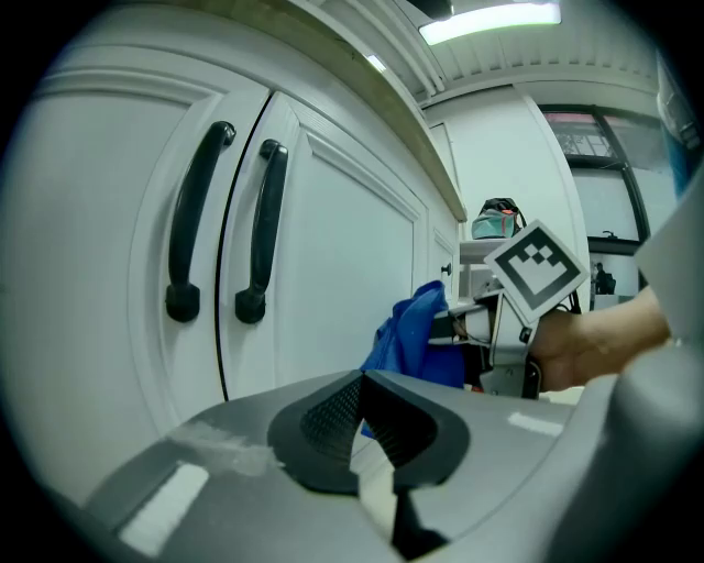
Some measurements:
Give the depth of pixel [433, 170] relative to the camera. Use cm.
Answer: Roughly 29.6 cm from the viewpoint.
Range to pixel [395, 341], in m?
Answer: Depth: 0.171 m.
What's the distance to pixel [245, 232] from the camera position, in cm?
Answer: 8.5 cm, roughly.
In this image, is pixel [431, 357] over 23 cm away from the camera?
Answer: no
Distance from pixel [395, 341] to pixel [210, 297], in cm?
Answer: I get 16.4 cm.
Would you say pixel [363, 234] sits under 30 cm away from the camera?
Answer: yes
